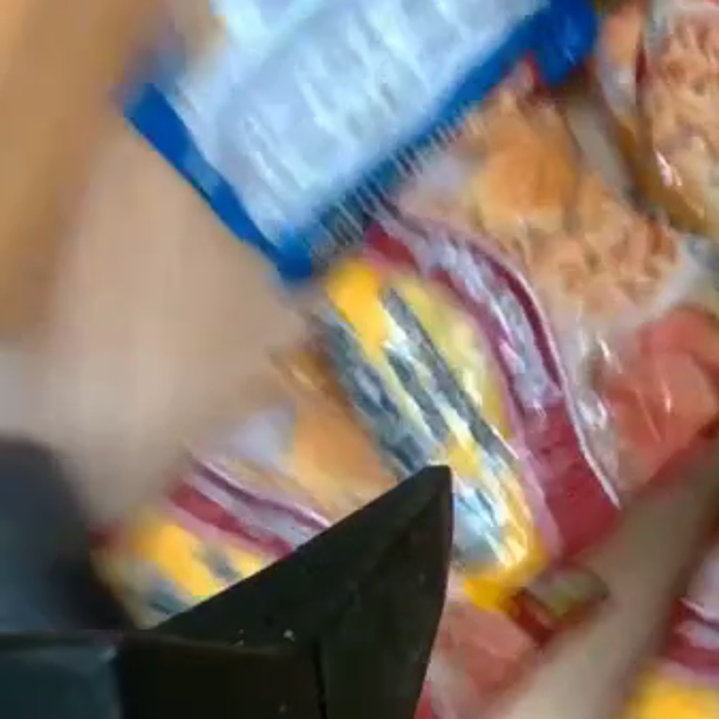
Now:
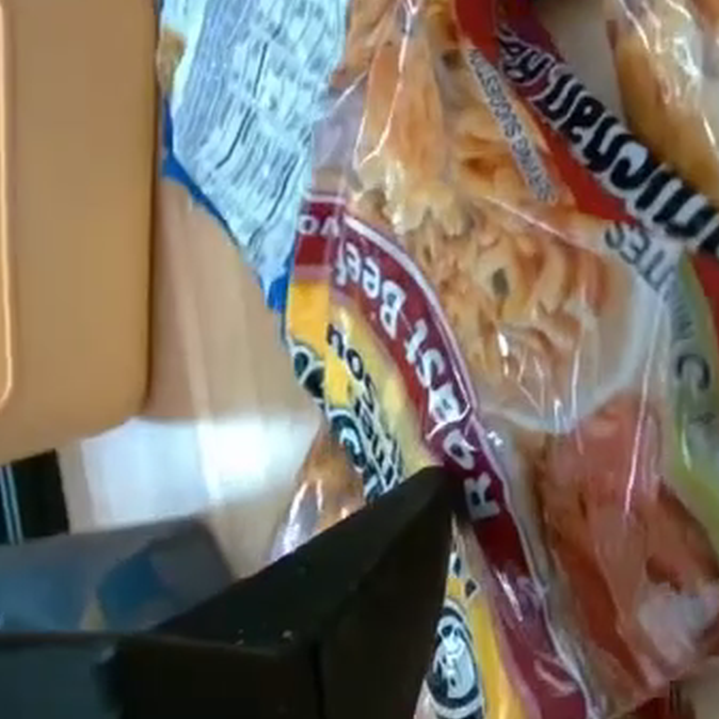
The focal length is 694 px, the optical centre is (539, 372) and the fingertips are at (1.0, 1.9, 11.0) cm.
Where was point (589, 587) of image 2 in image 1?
[631, 414]
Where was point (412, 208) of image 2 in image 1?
[511, 220]
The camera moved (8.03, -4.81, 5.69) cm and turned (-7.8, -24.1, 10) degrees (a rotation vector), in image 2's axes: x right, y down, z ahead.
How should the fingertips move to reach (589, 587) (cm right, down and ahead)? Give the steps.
Match in image 1: (631, 414)
Lens distortion: small
Corrected for the turn = (631, 414) rotated by (7.8, 24.1, -10) degrees = (965, 269)
Parallax in x = 965 - 589 = 376 px
Pixels from centre = 965 - 539 = 426 px
Depth = (focal length · move right - pixels from centre · move ahead) / parallax = (694 · 8.03 - 426 · 5.69) / 376 = (5572.82 - 2423.94) / 376 = 3148.88 / 376 = 8.4 cm
Right of the camera = (x - centre x) · depth / focal length = (589 - 539) · 8.4 / 694 = 0.6 cm
Down from the camera = (y - centre y) · depth / focal length = (587 - 372) · 8.4 / 694 = 2.6 cm
Offset = (right, down, depth) - fingertips = (0.6, 2.6, 8.4) - (1.0, 1.9, 11.0) = (-0.4, 0.7, -2.6) cm
Between the fingers? maybe
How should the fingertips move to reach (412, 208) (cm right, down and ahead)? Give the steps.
Match in image 1: (511, 220)
Lens distortion: small
Corrected for the turn = (511, 220) rotated by (7.8, 24.1, -10) degrees = (781, 83)
Parallax in x = 781 - 412 = 369 px
Pixels from centre = 781 - 539 = 242 px
Depth = (focal length · move right - pixels from centre · move ahead) / parallax = (694 · 8.03 - 242 · 5.69) / 369 = (5572.82 - 1376.98) / 369 = 4195.84 / 369 = 11.4 cm
Right of the camera = (x - centre x) · depth / focal length = (412 - 539) · 11.4 / 694 = -2.1 cm
Down from the camera = (y - centre y) · depth / focal length = (208 - 372) · 11.4 / 694 = -2.7 cm
Offset = (right, down, depth) - fingertips = (-2.1, -2.7, 11.4) - (1.0, 1.9, 11.0) = (-3.1, -4.6, 0.4) cm
Between the fingers? no
